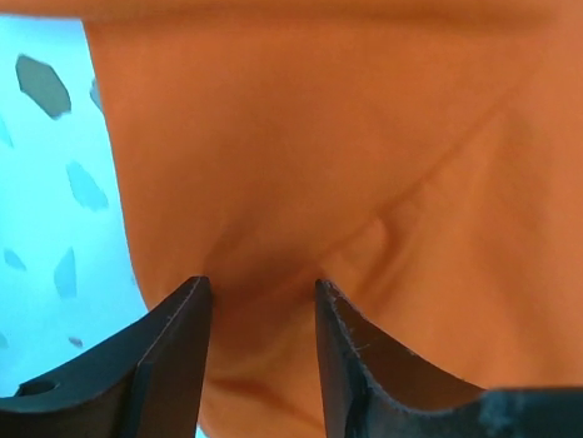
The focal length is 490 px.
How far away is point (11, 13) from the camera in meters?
0.115

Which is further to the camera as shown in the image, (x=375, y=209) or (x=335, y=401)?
(x=375, y=209)

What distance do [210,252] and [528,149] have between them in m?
0.099

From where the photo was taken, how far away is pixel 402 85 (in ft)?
0.449

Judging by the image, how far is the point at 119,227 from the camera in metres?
0.156

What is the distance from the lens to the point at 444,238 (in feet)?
0.494

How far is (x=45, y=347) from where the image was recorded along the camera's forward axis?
6.76 inches

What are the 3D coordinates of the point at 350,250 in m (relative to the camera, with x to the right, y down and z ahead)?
(0.018, 0.010, 0.152)

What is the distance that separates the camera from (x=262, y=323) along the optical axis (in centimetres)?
15.9

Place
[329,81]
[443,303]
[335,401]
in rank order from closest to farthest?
[335,401], [329,81], [443,303]

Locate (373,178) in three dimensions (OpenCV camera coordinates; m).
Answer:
(0.024, -0.012, 0.144)

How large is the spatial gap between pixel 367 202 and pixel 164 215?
0.202ft

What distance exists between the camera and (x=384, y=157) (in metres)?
0.142

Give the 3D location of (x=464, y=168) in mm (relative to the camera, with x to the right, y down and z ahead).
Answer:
(51, -15, 144)

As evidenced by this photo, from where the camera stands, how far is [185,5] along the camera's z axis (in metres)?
0.122

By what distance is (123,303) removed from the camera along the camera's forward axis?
16.5 cm

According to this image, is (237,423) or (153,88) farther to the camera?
(237,423)

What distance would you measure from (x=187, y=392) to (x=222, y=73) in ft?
0.275

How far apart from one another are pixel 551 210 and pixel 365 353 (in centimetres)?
9.1

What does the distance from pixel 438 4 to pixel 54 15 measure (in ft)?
0.322

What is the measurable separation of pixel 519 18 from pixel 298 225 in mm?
83

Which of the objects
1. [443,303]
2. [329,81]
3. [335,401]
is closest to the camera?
[335,401]
